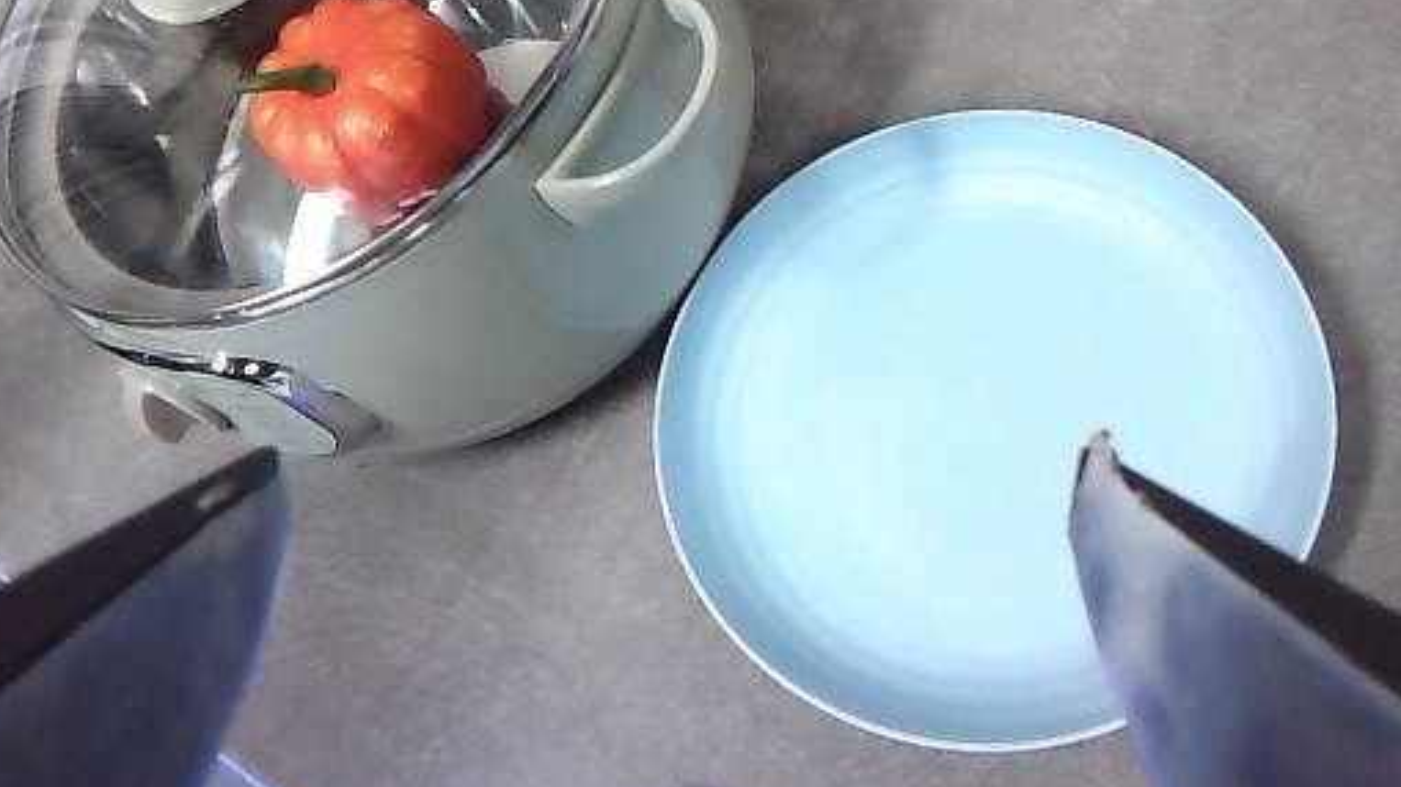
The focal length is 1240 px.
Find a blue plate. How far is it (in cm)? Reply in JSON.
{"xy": [981, 287], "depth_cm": 41.0}
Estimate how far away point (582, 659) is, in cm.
41.1
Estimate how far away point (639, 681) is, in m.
0.400
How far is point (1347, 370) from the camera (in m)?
0.362
